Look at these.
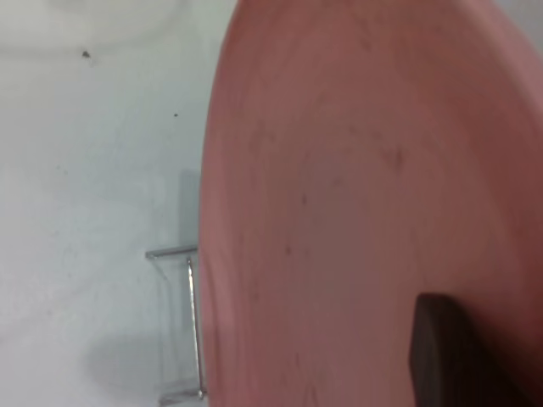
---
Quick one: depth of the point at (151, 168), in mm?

Approximately 345 millimeters.

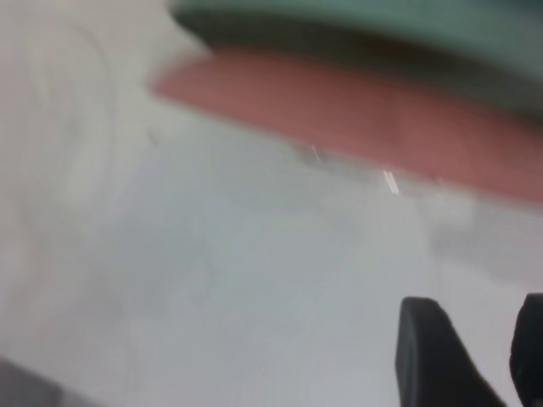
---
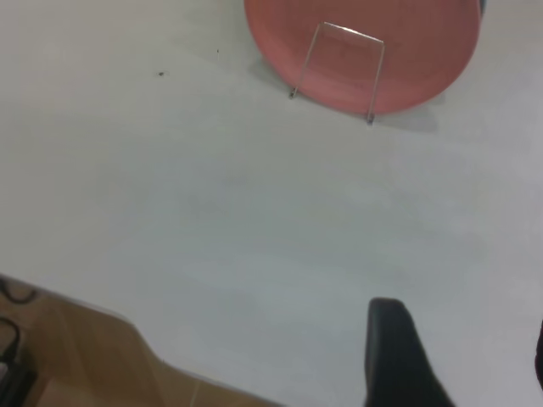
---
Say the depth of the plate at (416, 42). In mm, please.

It's about 486 millimeters away.

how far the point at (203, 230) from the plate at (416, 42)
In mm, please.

~264 millimeters

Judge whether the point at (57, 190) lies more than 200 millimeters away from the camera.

yes

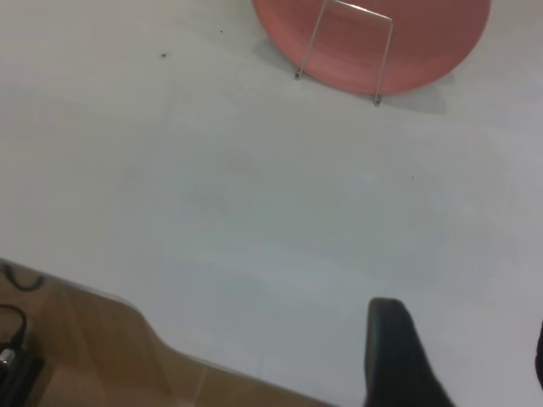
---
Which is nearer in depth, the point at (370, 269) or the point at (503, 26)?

the point at (370, 269)

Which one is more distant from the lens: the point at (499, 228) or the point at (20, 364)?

Looks like the point at (20, 364).

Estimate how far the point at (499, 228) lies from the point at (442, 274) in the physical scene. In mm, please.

Around 73 millimeters.

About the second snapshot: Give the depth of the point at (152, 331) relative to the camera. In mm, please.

It's roughly 424 millimeters from the lens.

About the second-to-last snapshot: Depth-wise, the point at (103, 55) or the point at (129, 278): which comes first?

Going with the point at (129, 278).

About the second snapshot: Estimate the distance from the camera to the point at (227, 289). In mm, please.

It's roughly 400 millimeters from the lens.

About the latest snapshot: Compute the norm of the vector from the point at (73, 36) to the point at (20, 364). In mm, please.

My estimate is 871 millimeters.

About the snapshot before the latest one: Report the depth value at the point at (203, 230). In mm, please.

The point at (203, 230) sits about 459 millimeters away.

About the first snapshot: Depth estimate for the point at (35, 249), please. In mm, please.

It's roughly 309 millimeters from the lens.

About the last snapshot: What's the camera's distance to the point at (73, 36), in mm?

It's 529 millimeters away.

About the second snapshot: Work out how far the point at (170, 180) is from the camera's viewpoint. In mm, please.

I'd estimate 410 millimeters.

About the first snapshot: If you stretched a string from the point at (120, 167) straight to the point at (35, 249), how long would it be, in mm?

Looks like 72 millimeters.

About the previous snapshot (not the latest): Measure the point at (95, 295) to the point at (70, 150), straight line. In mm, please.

About 146 millimeters apart.

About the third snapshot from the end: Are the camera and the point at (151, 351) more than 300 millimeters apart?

yes

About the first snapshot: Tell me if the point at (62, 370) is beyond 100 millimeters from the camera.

yes

